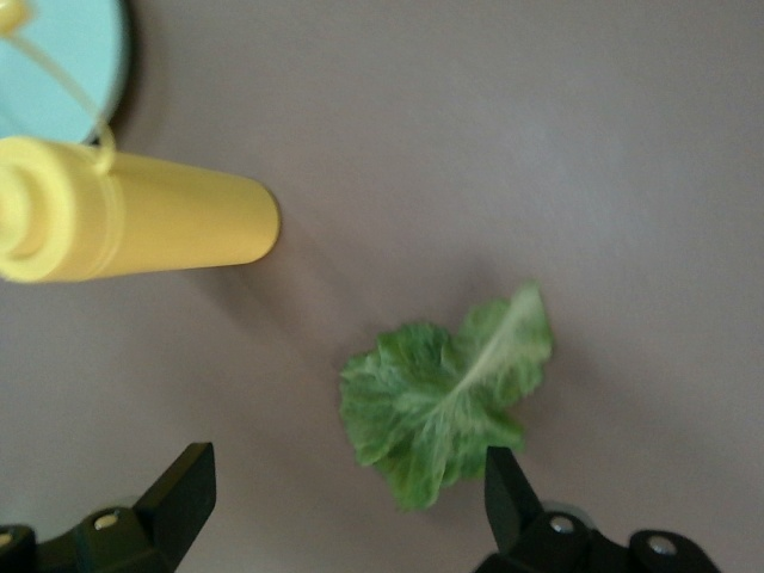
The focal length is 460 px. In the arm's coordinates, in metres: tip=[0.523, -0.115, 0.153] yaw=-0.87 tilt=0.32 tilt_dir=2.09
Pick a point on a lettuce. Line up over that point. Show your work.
Lettuce: pixel (427, 396)
Where the gripper would land: (435, 365)
Gap right in the picture ≈ -0.003 m
Gap up in the picture ≈ -0.019 m
Picture right, in the arm's axes = (cos(yaw), sin(yaw)) = (cos(-0.87), sin(-0.87)) = (0.645, -0.764)
Picture up, in the arm's axes = (-sin(yaw), cos(yaw)) = (0.764, 0.645)
Move = gap right * picture right + gap up * picture up = -0.003 * (0.645, -0.764) + (-0.019) * (0.764, 0.645) = (-0.016, -0.010) m
New position = tip + move = (0.523, -0.115) + (-0.016, -0.010) = (0.507, -0.125) m
Length of the move = sqrt((-0.016)^2 + (-0.010)^2) = 0.019 m
Lined up to begin with (within 0.02 m)? 0.019 < 0.02, so yes
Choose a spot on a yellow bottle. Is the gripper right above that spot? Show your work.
Yellow bottle: pixel (78, 221)
Where the gripper would land: (435, 365)
Gap right in the picture ≈ -0.117 m
Gap up in the picture ≈ 0.088 m
Picture right, in the arm's axes = (cos(yaw), sin(yaw)) = (cos(-0.87), sin(-0.87)) = (0.645, -0.764)
Picture up, in the arm's axes = (-sin(yaw), cos(yaw)) = (0.764, 0.645)
Move = gap right * picture right + gap up * picture up = -0.117 * (0.645, -0.764) + 0.088 * (0.764, 0.645) = (-0.008, 0.146) m
New position = tip + move = (0.523, -0.115) + (-0.008, 0.146) = (0.515, 0.031) m
Length of the move = sqrt((-0.008)^2 + 0.146^2) = 0.146 m
Lined up (within 0.02 m)? 0.146 >= 0.02, so no
